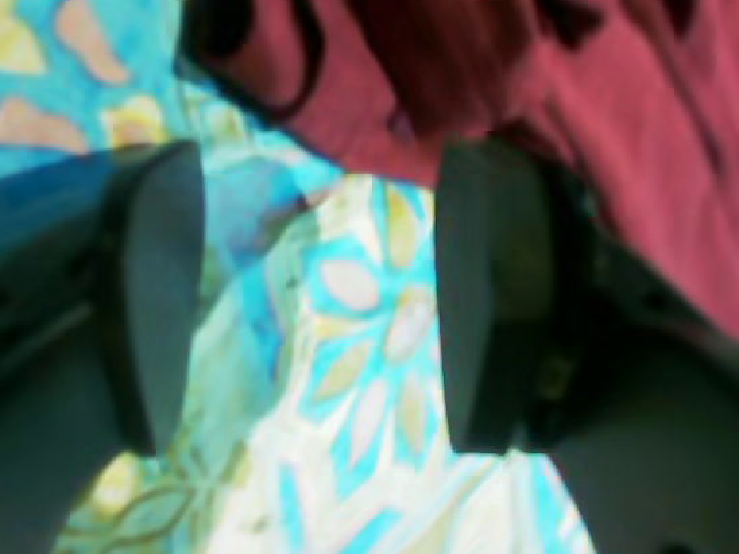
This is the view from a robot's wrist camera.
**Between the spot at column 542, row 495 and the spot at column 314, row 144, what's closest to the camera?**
The spot at column 314, row 144

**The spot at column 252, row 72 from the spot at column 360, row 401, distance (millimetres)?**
66 millimetres

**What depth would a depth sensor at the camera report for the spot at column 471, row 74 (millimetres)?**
142 millimetres

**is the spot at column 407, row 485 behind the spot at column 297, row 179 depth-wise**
Yes

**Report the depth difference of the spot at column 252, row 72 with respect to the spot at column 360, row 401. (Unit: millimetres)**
-28 millimetres

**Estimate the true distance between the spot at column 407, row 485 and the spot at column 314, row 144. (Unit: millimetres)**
75 millimetres

